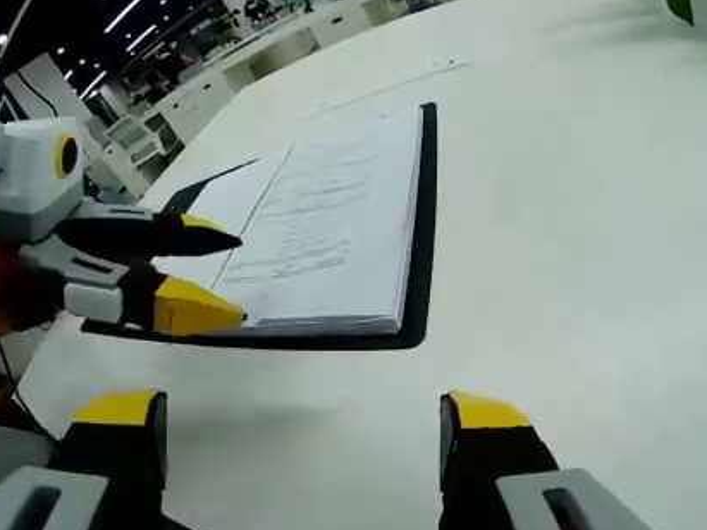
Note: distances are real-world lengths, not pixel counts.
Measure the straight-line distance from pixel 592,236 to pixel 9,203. 34.4 cm
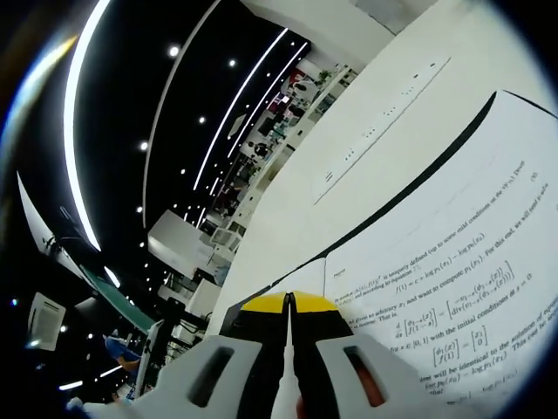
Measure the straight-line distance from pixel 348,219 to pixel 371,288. 7.7 cm
